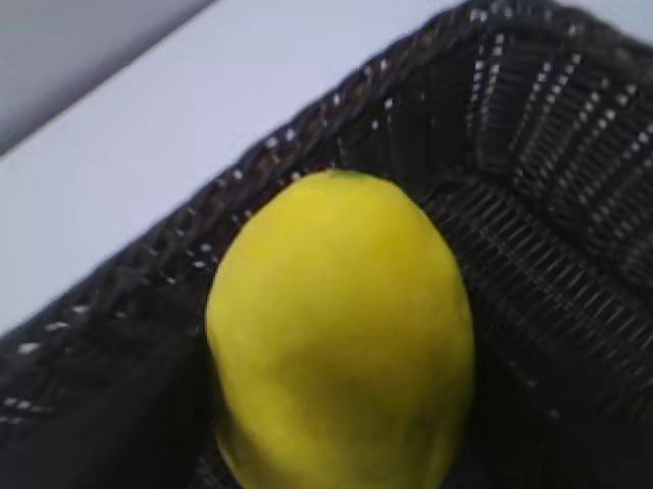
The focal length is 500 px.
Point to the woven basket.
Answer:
(551, 204)

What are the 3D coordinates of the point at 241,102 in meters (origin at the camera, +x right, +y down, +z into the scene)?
(-0.054, -0.080, 0.321)

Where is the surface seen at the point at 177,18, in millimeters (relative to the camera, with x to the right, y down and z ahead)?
(-110, -154, 373)

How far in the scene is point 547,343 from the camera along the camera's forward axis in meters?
0.238

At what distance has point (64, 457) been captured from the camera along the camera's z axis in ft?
0.221

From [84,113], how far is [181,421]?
0.301 meters

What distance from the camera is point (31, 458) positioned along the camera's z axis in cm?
6.7

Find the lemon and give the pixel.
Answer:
[342, 336]

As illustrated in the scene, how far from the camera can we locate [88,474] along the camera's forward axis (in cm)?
6.3

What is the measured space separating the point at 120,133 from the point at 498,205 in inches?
9.34

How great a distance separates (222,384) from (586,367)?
0.637 feet

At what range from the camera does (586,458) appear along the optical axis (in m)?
0.068

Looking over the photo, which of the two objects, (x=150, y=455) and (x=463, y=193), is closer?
(x=150, y=455)

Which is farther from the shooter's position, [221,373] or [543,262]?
[543,262]

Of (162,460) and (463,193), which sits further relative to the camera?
(463,193)

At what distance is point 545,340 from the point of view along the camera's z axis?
0.784ft

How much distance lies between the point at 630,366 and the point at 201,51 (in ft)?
1.023

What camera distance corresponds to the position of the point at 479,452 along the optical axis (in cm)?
10.6

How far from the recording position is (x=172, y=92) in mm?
334
